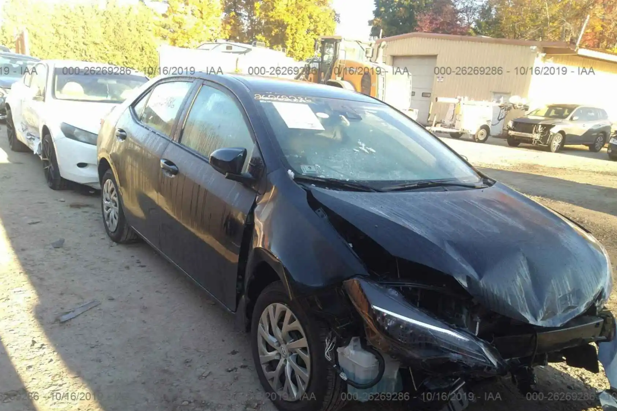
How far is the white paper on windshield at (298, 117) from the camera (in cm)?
336.1
